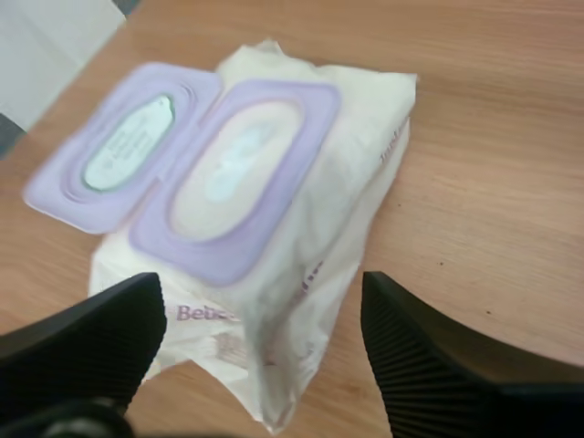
I need to know which is nearer the camera, pixel (26,98) or pixel (80,175). Tell me briefly.
Pixel (80,175), by the look of it.
I need to know which of the open lid at pixel (119,146) and pixel (328,220) is farther from the camera. Answer in a sentence.
The open lid at pixel (119,146) is more distant.
Can you estimate how far the pack at pixel (365,146) is from pixel (328,220)? Tell me briefly.
About 43 mm apart.
How far is the pack at pixel (365,146) from where the picture was taken? Tell me briefly.
Close to 172 mm.
